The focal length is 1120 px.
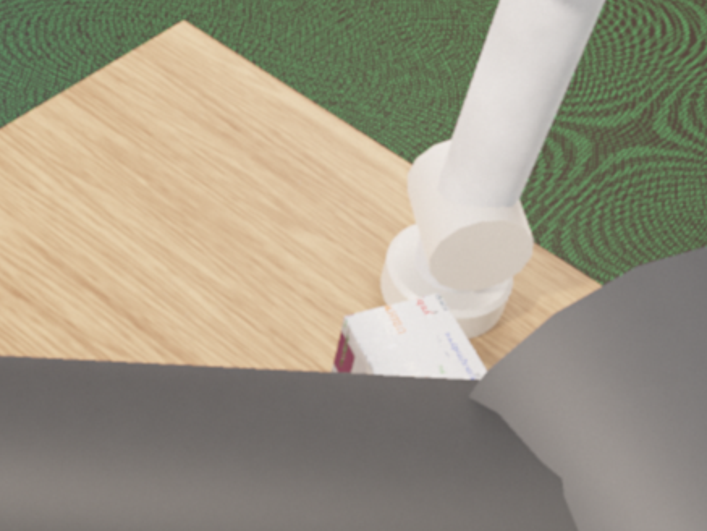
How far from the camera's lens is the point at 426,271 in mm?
849

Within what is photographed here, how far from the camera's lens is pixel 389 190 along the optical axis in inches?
38.01

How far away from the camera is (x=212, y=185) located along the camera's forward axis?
0.936 m

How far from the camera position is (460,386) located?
0.292m

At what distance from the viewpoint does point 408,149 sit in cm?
215.2

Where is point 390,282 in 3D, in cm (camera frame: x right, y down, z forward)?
(2.8, 1.3, 85.9)

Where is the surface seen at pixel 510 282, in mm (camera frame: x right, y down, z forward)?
(121, 13, 870)

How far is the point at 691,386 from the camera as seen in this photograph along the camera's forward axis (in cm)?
25.5

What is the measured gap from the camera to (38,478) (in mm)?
290

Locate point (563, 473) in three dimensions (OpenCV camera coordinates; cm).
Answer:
(4.9, 4.9, 26.1)

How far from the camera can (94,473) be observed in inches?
11.30

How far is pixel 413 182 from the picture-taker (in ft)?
2.743
